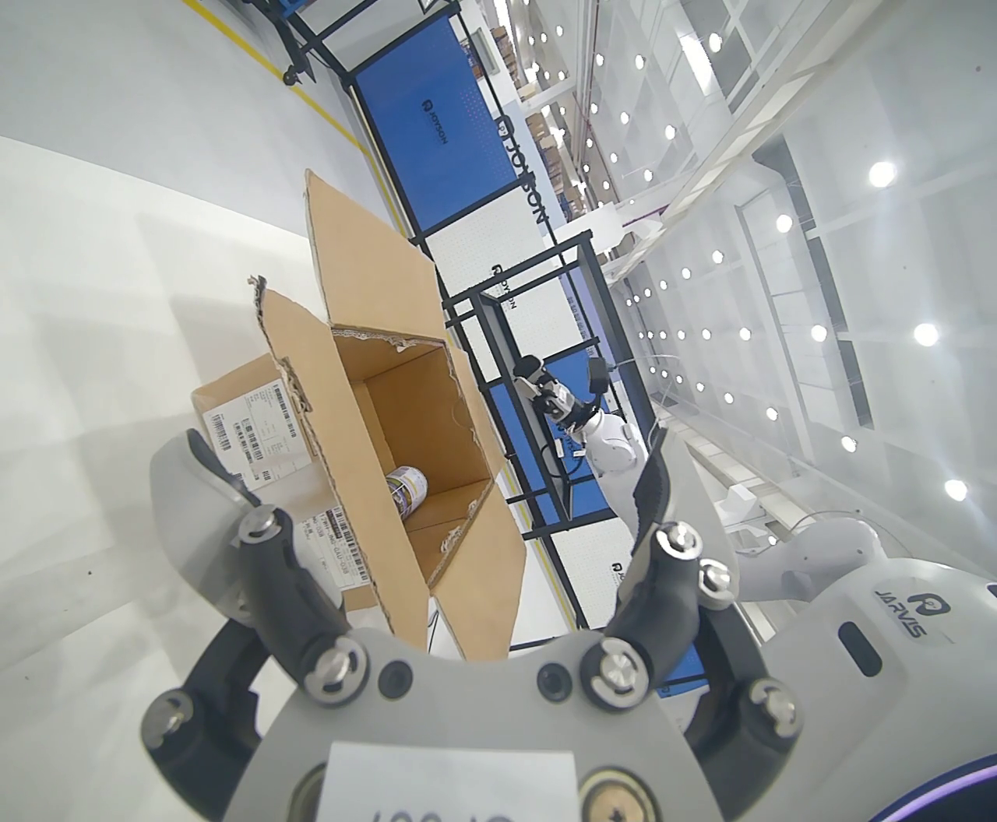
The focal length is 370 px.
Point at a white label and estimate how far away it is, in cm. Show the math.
Position in the image: (258, 440)
Endpoints: (240, 396), (276, 478)
Apparent span = √((276 - 240)² + (478 - 396)²) = 90 px
Real span ≈ 7.7 cm
Depth = focal length × real span / apparent span = 370 × 7.7 / 90 = 31.7 cm
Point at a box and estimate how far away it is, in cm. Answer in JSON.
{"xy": [382, 395], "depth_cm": 61.8}
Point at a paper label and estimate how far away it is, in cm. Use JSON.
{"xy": [327, 532], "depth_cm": 29.6}
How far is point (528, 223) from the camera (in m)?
3.027
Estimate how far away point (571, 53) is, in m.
4.354
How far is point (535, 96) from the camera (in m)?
4.347
